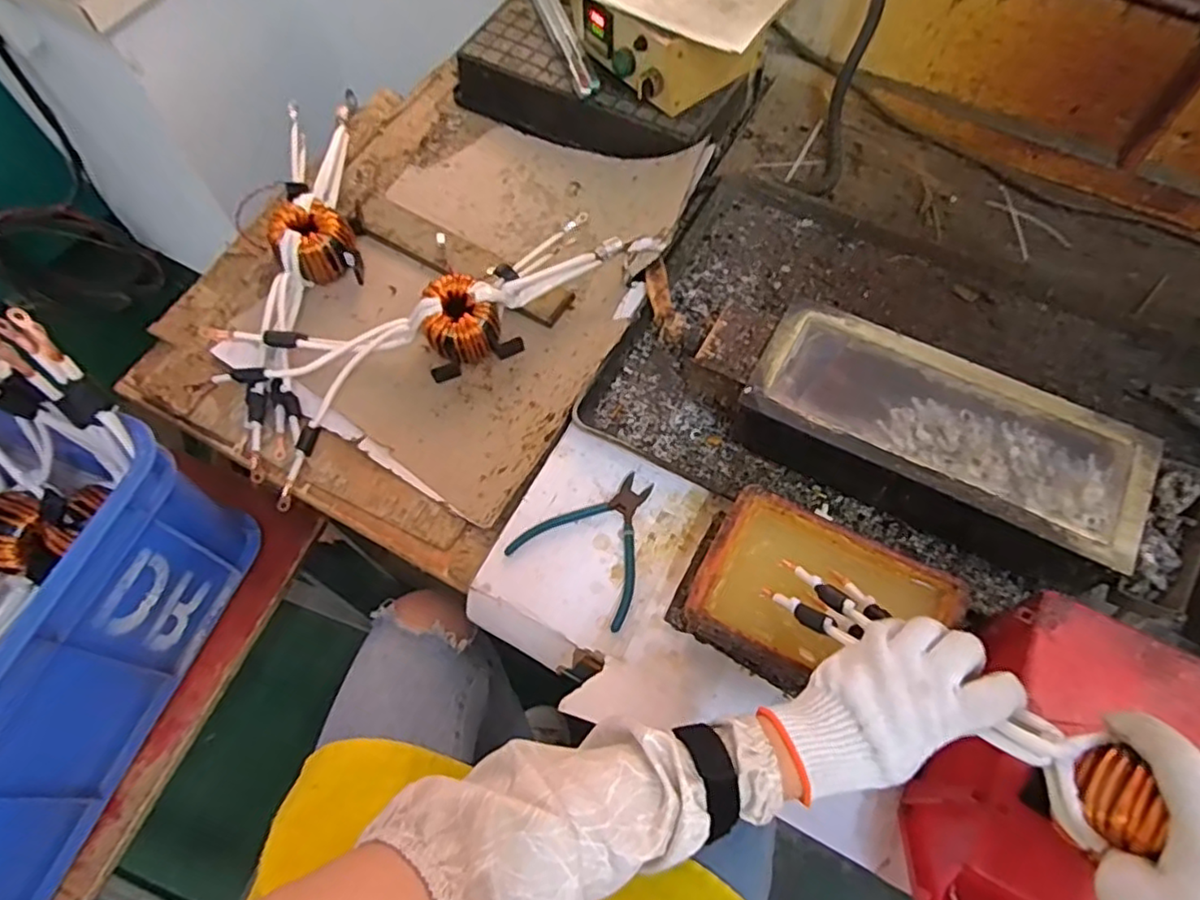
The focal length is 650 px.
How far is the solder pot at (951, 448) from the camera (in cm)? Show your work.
Opposite edges: (754, 368), (1145, 530)
Physical span ~ 39.3 cm
Span in pixels = sqrt((1145 - 754)**2 + (530 - 368)**2) = 423 px
Distance from the camera = focal length * physical span / span in pixels = 650 * 39.3 / 423 = 60.4 cm
